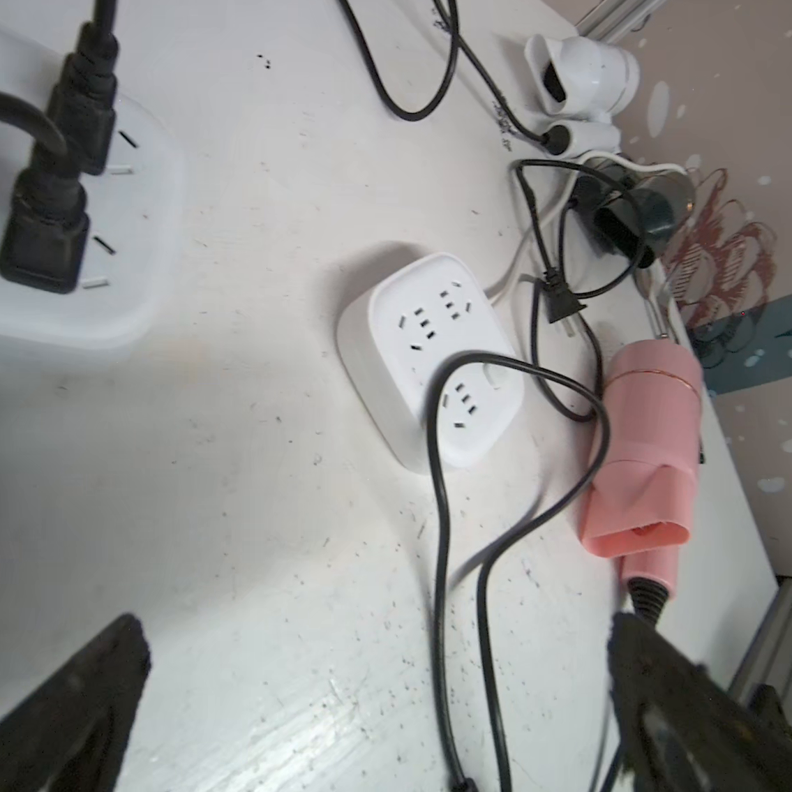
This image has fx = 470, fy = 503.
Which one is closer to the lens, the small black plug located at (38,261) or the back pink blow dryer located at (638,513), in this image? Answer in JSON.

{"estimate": "small black plug"}

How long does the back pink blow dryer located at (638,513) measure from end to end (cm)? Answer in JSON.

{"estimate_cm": 15.8}

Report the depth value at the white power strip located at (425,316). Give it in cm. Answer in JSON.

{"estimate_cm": 23.8}

